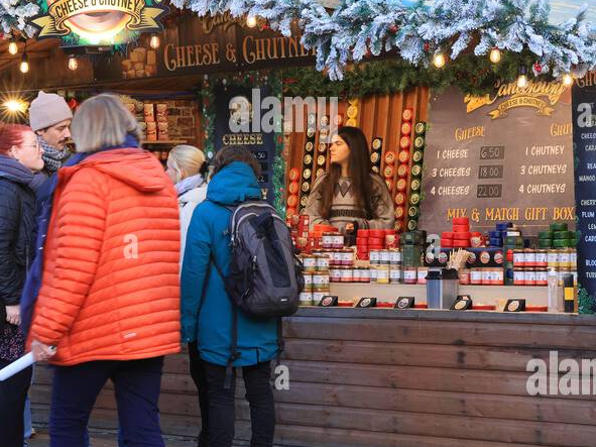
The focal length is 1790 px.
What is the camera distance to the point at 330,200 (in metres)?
11.1

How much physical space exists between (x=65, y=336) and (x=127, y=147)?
763mm

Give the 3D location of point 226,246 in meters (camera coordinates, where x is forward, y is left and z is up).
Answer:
(8.50, 0.34, -0.11)

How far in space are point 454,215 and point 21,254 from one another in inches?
125

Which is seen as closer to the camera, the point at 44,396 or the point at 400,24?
the point at 400,24

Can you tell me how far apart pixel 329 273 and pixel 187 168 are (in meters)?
1.26

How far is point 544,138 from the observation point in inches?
401

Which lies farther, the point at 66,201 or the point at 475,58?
the point at 475,58

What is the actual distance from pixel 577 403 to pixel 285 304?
5.17 feet

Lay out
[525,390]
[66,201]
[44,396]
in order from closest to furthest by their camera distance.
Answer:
[66,201]
[525,390]
[44,396]

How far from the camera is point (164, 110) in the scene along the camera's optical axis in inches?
480

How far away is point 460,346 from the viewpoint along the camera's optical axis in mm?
9307

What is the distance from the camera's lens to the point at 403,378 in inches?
376

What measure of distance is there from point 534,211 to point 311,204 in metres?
1.61

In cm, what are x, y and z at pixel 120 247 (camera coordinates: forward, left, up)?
(669, 66, -9)

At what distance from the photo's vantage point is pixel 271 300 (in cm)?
841

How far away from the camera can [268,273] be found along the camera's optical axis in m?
8.46

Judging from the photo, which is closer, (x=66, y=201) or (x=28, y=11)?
(x=66, y=201)

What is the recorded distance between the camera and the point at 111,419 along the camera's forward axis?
11.0m

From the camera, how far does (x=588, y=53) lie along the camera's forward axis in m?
8.63

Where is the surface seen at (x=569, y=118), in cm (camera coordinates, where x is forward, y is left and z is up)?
(1007, -152, 59)

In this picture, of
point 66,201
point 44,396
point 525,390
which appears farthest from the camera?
point 44,396

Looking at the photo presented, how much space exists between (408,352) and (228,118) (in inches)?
97.5
